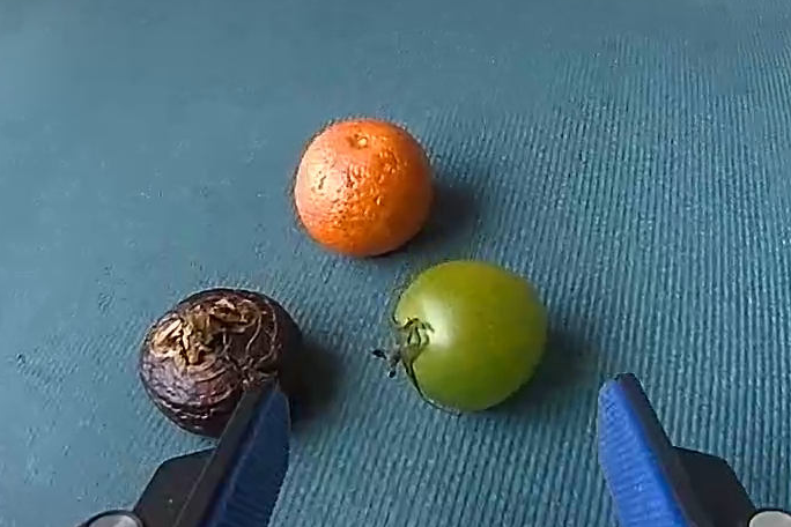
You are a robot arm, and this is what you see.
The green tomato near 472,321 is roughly 1.3 inches across.
